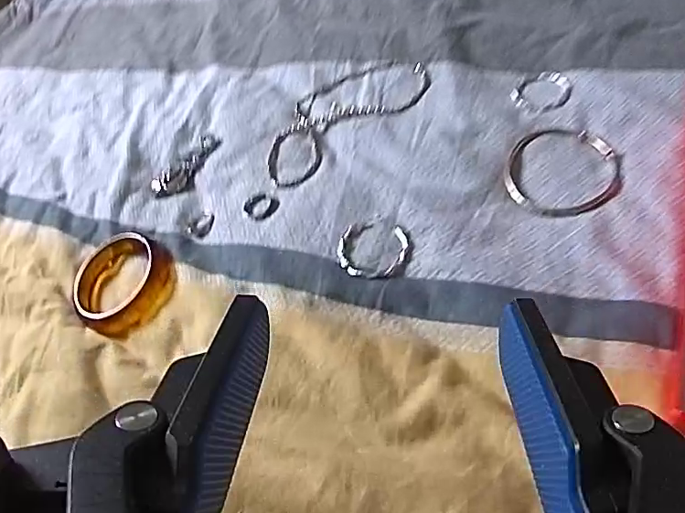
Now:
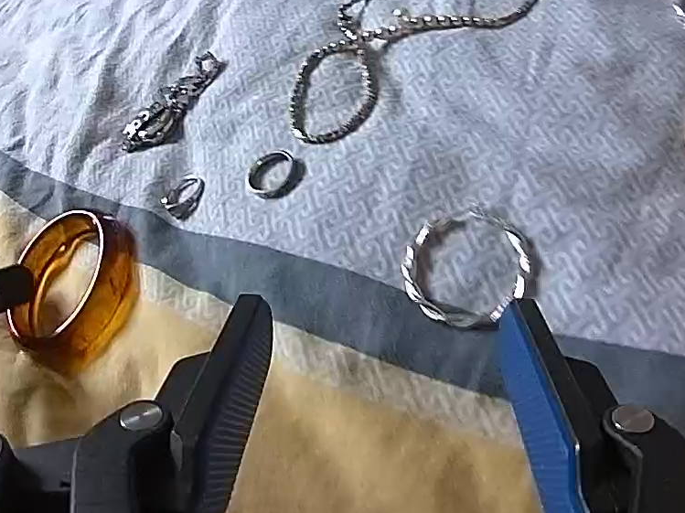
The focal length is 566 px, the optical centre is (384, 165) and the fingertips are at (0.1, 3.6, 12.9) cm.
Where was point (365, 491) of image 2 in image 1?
[321, 363]
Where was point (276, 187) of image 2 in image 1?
[262, 213]
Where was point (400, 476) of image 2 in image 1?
[339, 353]
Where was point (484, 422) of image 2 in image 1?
[384, 326]
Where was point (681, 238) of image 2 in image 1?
[497, 226]
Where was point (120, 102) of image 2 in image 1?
[145, 167]
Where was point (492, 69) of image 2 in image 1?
[391, 139]
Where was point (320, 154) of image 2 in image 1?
[287, 194]
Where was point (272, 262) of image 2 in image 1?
[262, 253]
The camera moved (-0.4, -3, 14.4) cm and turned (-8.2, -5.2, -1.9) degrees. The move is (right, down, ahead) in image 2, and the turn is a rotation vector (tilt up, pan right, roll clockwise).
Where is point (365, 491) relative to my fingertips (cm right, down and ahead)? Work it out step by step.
Same point in image 1: (321, 363)
Lens distortion: too large to triangulate
Estimated depth ≈ 13.6 cm
Right of the camera ≈ -0.5 cm
Down from the camera ≈ 8.9 cm
Offset = (right, down, depth) − fingertips = (-0.5, 8.9, 13.6) − (0.1, 3.6, 12.9) = (-0.6, 5.3, 0.7) cm
Between the fingers? no
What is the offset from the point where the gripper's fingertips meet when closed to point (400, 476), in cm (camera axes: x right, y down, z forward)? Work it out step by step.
Same point in image 1: (339, 353)
Lens distortion: too large to triangulate
Estimated depth ≈ 13.7 cm
Right of the camera ≈ 0.4 cm
Down from the camera ≈ 8.5 cm
Offset = (right, down, depth) − fingertips = (0.4, 8.5, 13.7) − (0.1, 3.6, 12.9) = (0.3, 4.9, 0.8) cm
Between the fingers? no
